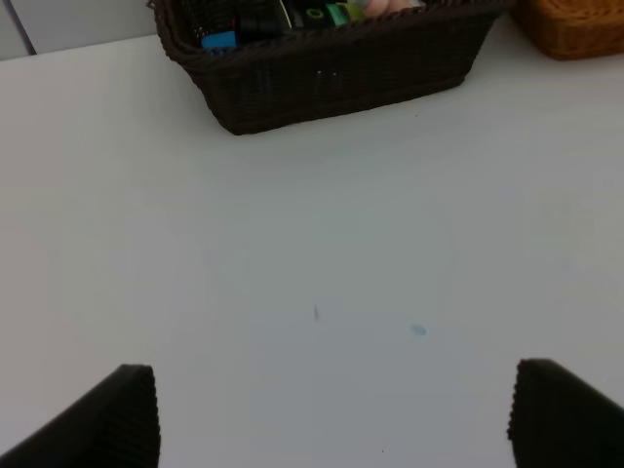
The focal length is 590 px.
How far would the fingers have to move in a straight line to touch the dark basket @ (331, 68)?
Estimated at 38.5 cm.

